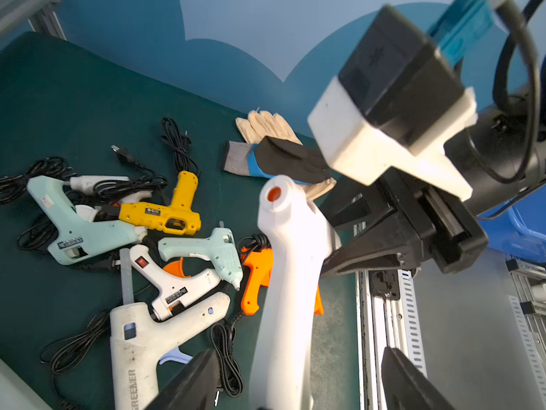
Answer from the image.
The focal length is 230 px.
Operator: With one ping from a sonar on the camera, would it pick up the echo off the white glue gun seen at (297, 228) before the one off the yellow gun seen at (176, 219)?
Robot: Yes
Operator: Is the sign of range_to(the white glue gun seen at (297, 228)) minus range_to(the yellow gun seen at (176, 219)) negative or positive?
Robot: Negative
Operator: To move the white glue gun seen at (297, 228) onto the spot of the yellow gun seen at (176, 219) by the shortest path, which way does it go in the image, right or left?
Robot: Left
